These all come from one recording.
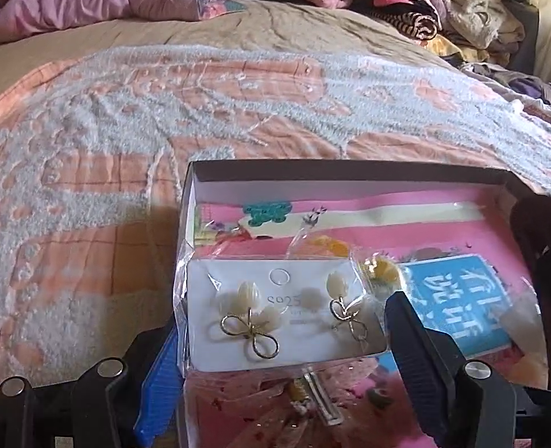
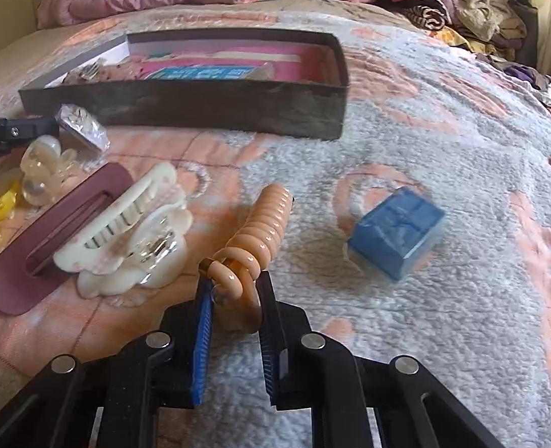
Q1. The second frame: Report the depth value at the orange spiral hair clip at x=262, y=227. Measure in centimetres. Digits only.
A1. 12.7

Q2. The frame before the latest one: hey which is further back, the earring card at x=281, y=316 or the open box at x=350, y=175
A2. open box

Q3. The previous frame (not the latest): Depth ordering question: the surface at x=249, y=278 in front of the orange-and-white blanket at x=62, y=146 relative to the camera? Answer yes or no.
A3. Yes.

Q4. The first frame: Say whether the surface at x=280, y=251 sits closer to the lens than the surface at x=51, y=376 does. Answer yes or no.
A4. No.

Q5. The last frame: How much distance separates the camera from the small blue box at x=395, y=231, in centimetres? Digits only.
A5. 12.6

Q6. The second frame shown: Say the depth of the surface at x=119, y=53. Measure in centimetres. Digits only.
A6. 35.1

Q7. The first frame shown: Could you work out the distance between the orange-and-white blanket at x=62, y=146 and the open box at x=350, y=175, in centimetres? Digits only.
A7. 28.5

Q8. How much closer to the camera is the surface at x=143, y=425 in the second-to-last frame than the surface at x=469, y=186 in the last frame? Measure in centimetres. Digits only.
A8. 11.5

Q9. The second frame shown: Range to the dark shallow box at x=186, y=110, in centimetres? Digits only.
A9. 20.5

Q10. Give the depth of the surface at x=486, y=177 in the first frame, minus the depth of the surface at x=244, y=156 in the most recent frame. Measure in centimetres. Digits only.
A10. 10.3

